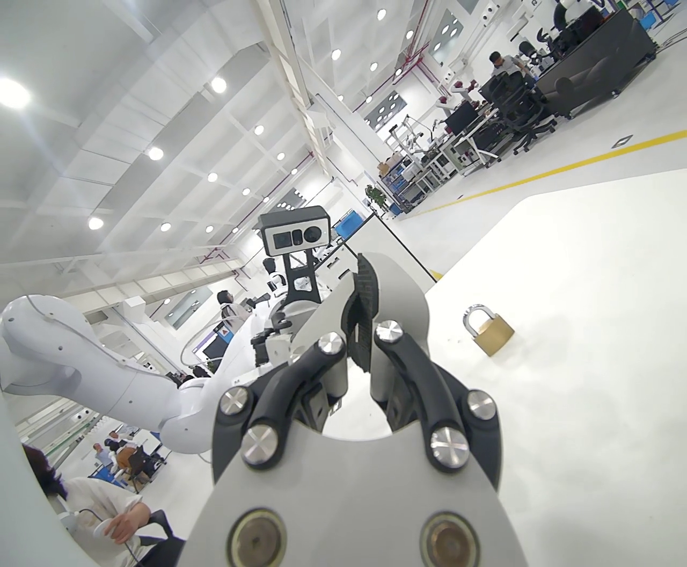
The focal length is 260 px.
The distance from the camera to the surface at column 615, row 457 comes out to 0.15 meters.
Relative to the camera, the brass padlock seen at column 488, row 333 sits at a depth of 0.31 meters.
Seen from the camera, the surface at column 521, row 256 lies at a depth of 0.42 meters.
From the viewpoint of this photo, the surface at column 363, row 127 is 4.97 meters away.
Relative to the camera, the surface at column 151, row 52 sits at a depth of 2.34 meters.
